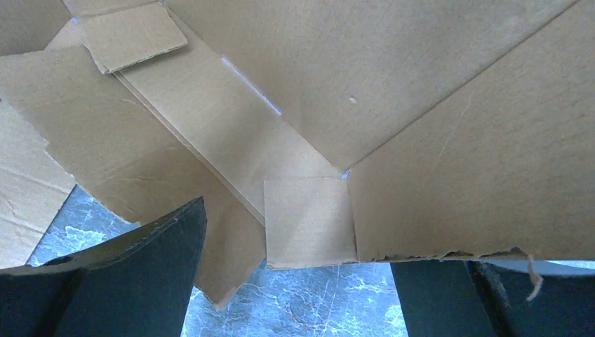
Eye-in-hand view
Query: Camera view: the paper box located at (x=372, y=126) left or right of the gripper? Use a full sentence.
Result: From the hand's current position, the paper box located at (x=372, y=126) is to the right.
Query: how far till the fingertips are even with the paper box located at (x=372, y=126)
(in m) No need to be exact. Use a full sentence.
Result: The along-axis distance from the fingertips to the paper box located at (x=372, y=126) works out to 0.03 m.
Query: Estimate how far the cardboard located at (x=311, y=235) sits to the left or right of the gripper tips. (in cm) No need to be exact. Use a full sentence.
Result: The left/right gap between the gripper fingers and the cardboard located at (x=311, y=235) measures 1 cm to the right.
